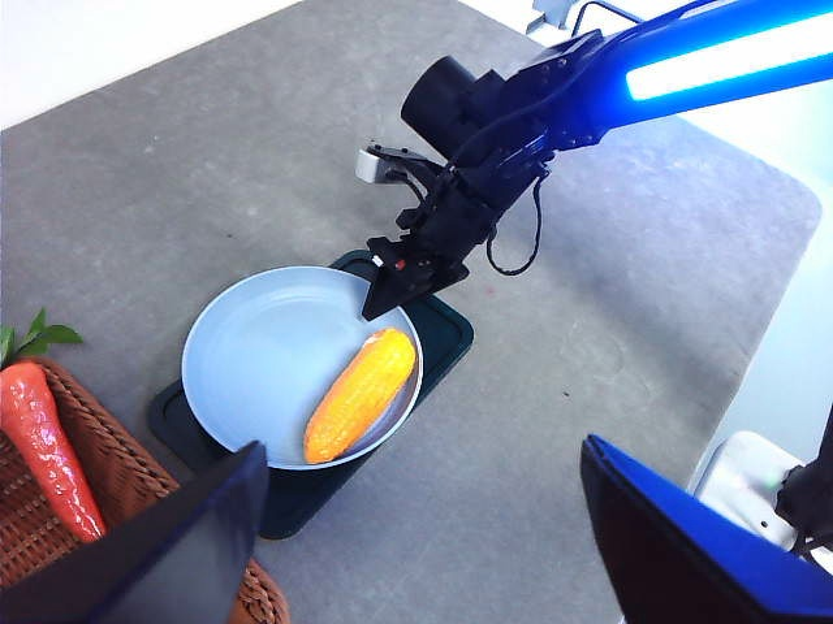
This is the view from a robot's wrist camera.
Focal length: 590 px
Question: If objects are stored in an array ordered by image column, with index 0 at the left, which gets the last index: the corn or the red-orange carrot?
Answer: the corn

Question: If the gripper's shell got scuffed by the red-orange carrot, which side, right or left in the camera's view, would the scuff least likely be on?
Answer: right

Question: Which sideways error, left or right from the camera's view, does the gripper have when the corn is the reference?
Answer: right

